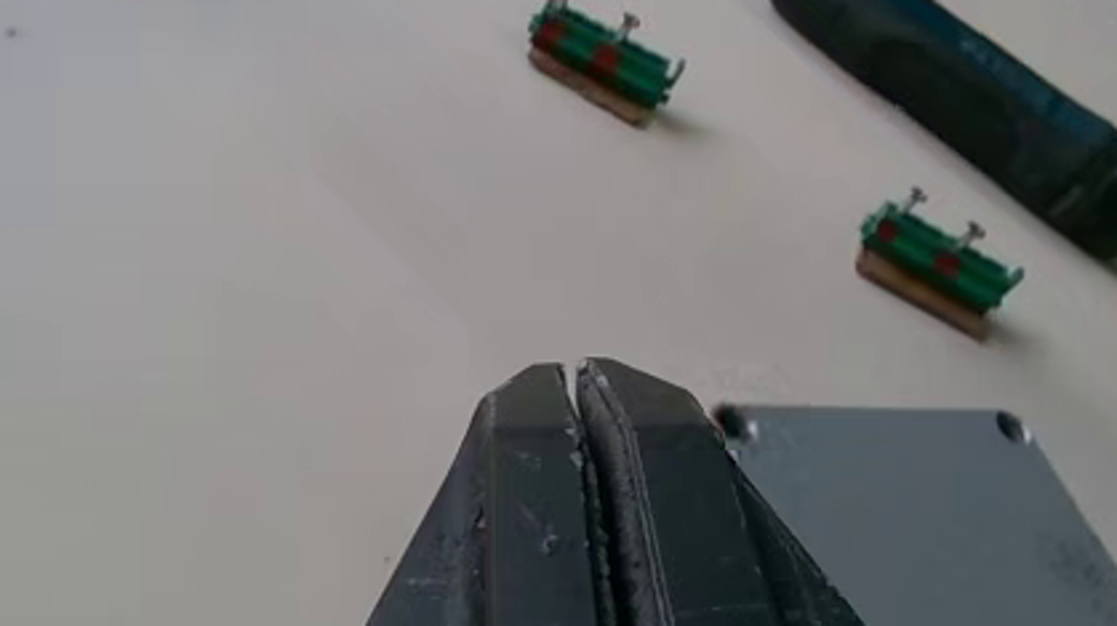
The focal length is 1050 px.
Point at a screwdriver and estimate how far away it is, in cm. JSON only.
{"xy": [977, 110], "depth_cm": 39.9}
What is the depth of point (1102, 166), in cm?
37.7
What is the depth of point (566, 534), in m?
0.068
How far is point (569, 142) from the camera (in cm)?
31.6
